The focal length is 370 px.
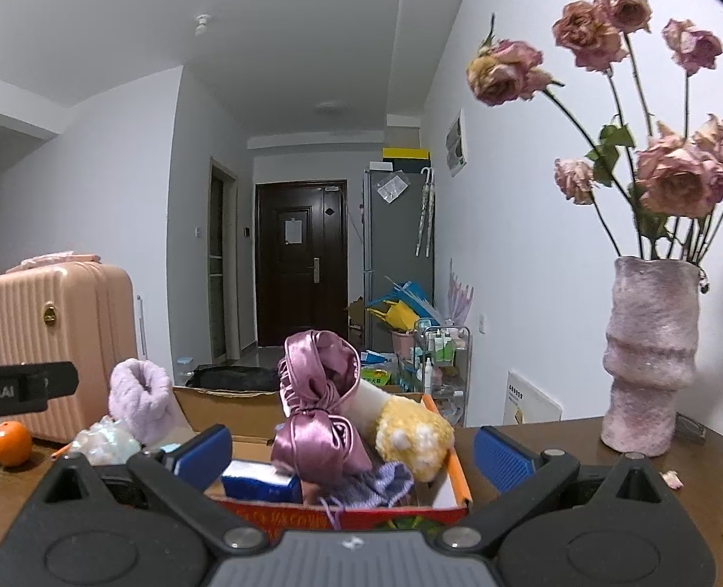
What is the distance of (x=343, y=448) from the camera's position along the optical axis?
0.22 metres

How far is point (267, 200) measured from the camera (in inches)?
180.79

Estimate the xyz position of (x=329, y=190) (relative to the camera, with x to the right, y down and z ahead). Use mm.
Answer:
(-403, -1316, 4591)

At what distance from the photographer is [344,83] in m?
3.05

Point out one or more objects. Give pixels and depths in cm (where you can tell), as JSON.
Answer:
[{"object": "blue carton", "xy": [261, 480], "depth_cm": 21.5}, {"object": "orange", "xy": [11, 443]}, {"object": "knitted lilac scrap", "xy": [378, 485], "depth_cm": 22.7}]

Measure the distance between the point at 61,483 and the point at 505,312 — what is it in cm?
151.7

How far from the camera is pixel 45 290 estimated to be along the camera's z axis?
0.32 meters

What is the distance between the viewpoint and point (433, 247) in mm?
2926

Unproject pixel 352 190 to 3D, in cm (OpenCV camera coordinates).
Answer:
(-10.9, -130.4, 458.8)

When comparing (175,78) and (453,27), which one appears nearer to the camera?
(453,27)

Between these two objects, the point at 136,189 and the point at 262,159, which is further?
the point at 262,159

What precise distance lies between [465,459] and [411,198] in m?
2.72

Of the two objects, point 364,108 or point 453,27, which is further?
point 364,108

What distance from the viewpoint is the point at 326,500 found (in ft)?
0.68

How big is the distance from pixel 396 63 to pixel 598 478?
3.06 metres

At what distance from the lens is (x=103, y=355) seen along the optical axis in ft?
1.24

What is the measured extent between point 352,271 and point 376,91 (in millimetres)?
2241

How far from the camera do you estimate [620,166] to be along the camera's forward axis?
62.7 centimetres
